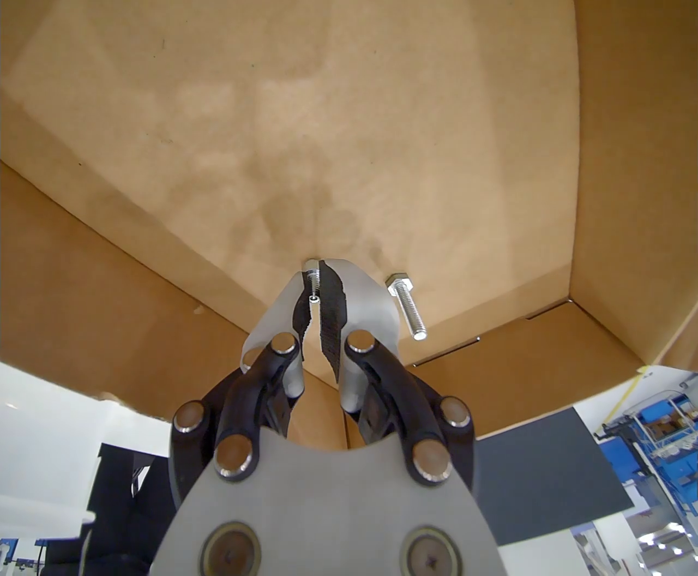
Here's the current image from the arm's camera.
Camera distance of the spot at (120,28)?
7.0cm
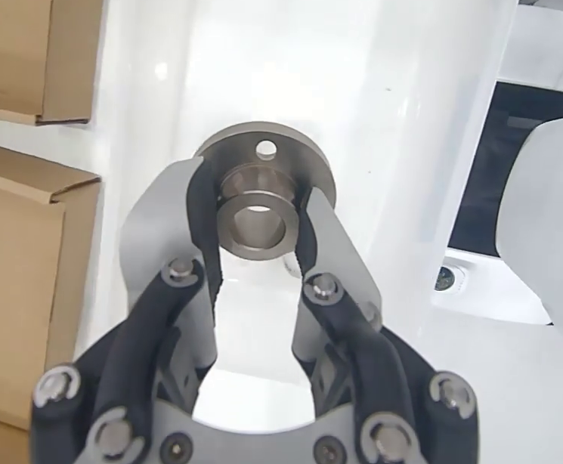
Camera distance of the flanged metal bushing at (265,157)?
12.2cm
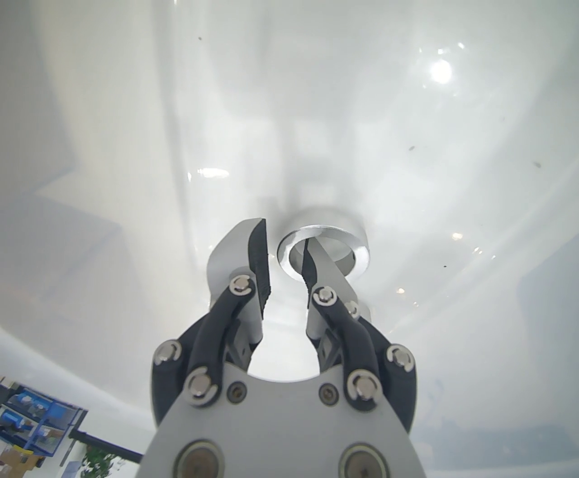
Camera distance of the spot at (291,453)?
4.6cm
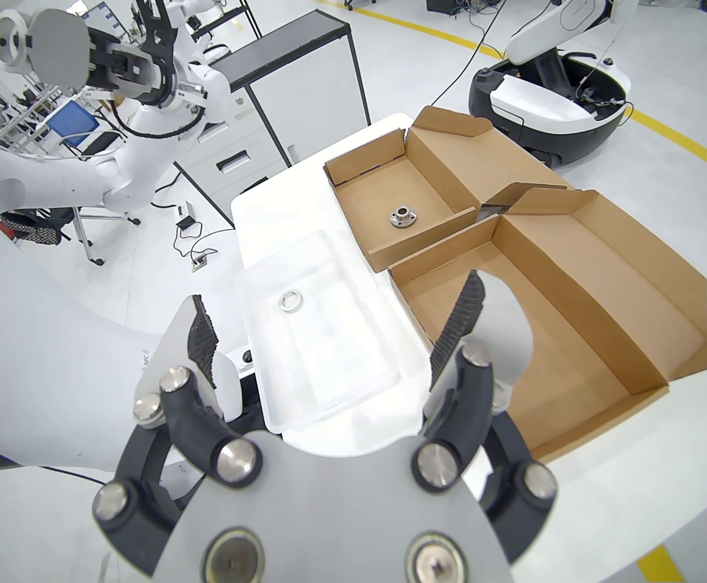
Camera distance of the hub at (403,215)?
55.7cm
